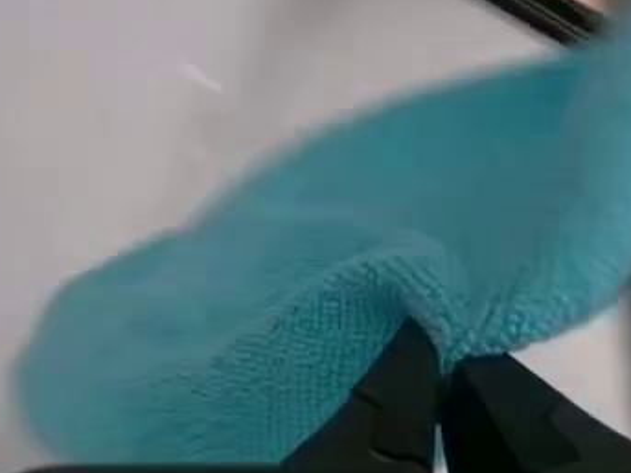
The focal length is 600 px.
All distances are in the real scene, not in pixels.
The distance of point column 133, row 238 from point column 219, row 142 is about 100 mm.
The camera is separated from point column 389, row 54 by 564 mm.
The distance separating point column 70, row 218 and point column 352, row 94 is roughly 257 mm.
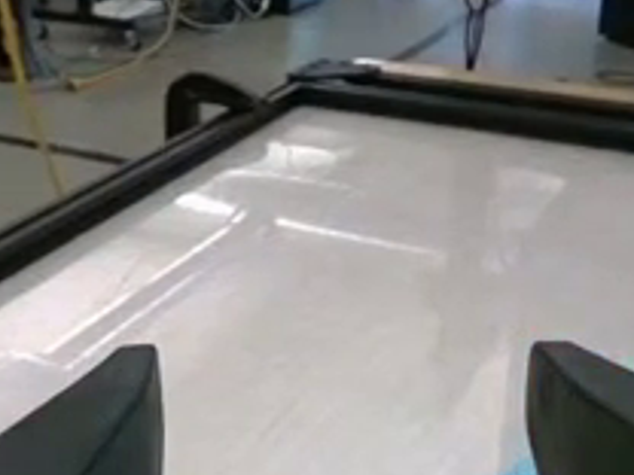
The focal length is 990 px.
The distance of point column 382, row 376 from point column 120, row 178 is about 258 mm.
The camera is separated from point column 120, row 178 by 630 mm.
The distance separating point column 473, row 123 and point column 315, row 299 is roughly 321 mm.
